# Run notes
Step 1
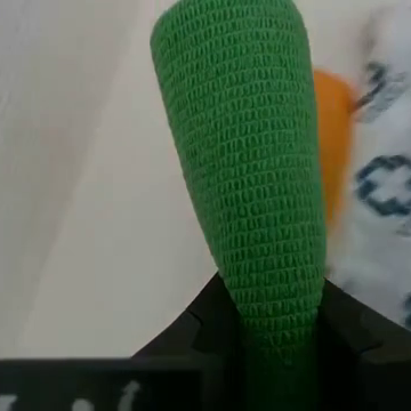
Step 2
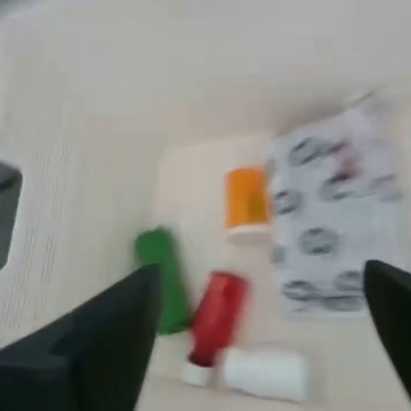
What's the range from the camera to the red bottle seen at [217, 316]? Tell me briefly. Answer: 330mm, roughly.
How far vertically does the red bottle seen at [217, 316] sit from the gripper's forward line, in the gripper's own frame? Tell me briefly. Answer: 147mm down.
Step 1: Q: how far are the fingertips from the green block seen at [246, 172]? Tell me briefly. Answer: Something like 45mm.
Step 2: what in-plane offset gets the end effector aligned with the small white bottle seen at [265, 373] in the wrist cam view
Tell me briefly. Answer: Correction is 23mm to the right and 182mm down.
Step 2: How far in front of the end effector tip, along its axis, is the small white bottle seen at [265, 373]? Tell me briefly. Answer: I'd say 149mm.
